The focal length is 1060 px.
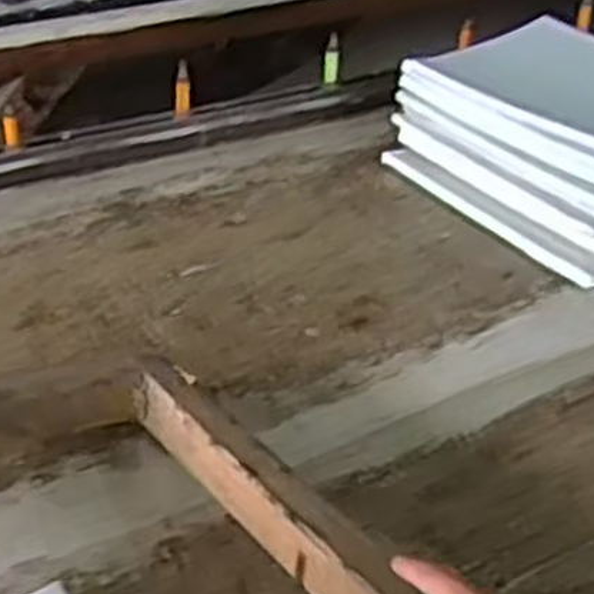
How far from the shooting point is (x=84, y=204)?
100.5 centimetres

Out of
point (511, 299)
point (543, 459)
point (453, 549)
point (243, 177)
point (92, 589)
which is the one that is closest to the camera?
point (92, 589)

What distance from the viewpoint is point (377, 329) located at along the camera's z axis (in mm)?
881

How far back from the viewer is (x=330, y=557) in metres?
0.577

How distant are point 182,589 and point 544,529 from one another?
0.815 feet

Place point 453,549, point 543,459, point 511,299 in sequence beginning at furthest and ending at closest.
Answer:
point 511,299
point 543,459
point 453,549

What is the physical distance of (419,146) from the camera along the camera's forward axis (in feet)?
3.640

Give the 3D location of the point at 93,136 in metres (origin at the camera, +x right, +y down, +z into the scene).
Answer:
(-0.205, -0.161, 1.075)

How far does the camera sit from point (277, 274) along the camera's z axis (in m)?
0.938

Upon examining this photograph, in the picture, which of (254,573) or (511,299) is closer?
(254,573)

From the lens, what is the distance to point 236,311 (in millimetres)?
888

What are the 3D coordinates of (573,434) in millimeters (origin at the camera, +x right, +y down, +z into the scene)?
(197, 101, 795)

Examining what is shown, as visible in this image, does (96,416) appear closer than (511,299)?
Yes

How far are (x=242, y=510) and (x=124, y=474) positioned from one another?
10.8cm

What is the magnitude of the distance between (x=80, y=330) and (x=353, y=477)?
0.830ft

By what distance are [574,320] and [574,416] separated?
13.0cm

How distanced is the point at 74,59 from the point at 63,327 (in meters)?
0.657

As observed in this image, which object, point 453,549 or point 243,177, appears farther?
point 243,177

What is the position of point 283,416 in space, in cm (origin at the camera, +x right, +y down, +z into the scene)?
(-1.0, 8.7, 77.8)

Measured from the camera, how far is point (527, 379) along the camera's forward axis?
33.64 inches

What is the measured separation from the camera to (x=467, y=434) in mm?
784

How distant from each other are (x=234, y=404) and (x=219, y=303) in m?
0.135

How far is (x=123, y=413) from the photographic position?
739mm
